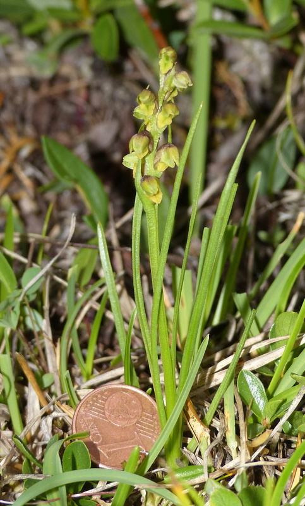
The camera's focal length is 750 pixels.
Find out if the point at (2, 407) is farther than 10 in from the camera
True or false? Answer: False
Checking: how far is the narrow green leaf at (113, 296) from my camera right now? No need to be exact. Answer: The narrow green leaf at (113, 296) sits about 15 cm away.
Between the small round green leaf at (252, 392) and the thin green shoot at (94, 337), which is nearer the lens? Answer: That's the small round green leaf.
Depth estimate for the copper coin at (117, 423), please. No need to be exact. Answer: Roughly 14 cm.
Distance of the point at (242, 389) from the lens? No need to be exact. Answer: About 14 cm from the camera.
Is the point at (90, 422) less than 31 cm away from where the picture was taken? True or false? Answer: True
